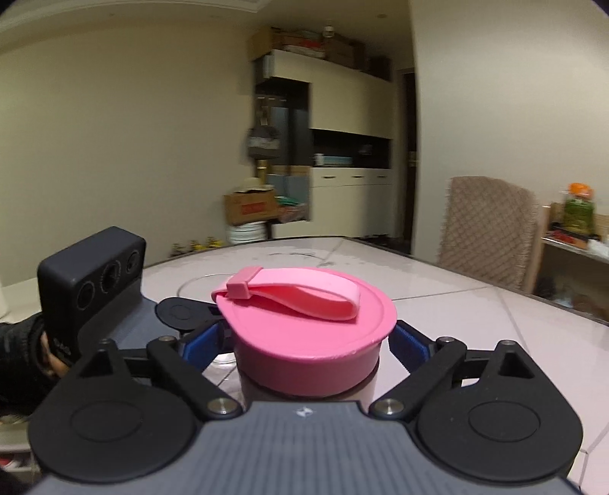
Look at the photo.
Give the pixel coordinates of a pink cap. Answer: (308, 343)
